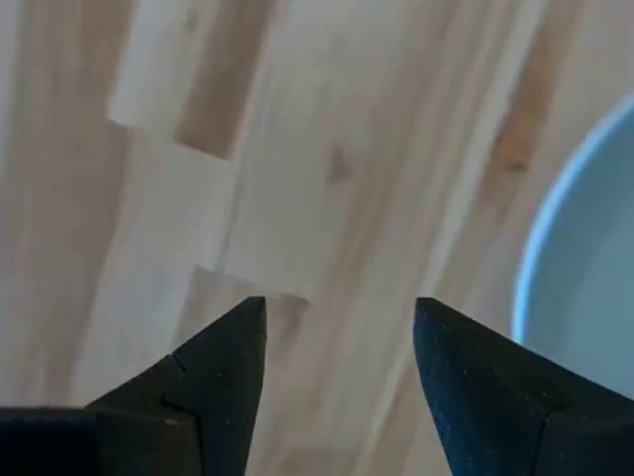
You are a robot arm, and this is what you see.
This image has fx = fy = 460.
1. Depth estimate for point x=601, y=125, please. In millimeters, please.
Approximately 158 millimeters
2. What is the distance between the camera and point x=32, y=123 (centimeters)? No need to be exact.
Approximately 16 centimeters
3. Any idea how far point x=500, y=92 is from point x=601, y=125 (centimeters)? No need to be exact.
Approximately 4 centimeters
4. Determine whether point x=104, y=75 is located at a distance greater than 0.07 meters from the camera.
Yes
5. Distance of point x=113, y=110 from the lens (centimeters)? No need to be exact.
Approximately 16 centimeters
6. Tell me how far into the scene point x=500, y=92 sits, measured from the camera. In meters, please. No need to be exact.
Approximately 0.17 meters
